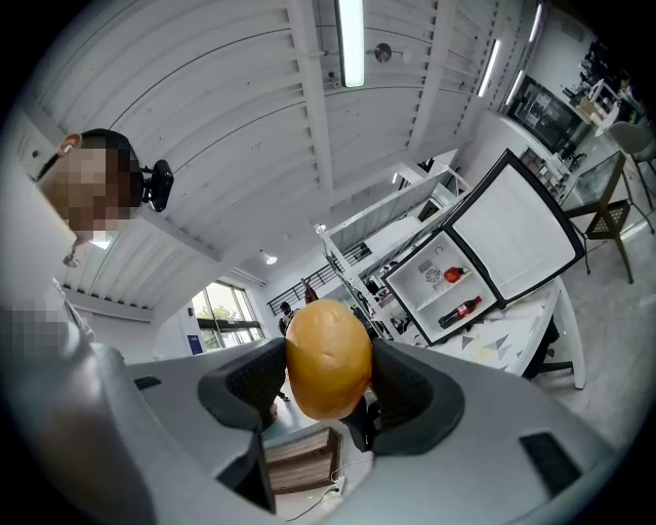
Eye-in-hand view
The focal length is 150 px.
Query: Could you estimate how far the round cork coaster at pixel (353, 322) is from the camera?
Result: I'd need a view that shows the round cork coaster, and this one doesn't.
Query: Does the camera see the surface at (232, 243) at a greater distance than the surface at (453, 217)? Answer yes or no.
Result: Yes
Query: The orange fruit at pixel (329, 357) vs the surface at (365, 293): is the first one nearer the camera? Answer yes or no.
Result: Yes
